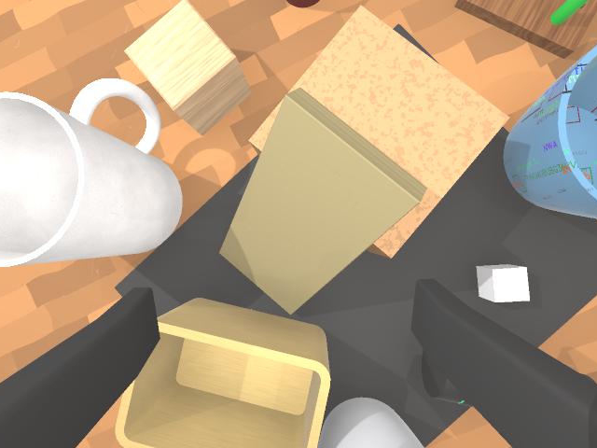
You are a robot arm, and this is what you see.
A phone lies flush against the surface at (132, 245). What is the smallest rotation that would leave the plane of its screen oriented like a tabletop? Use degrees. 90 degrees
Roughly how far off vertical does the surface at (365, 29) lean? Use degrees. 90 degrees
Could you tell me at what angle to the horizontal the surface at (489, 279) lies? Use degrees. 89 degrees
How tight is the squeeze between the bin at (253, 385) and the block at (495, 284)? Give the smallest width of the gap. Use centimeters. 12.6 centimetres
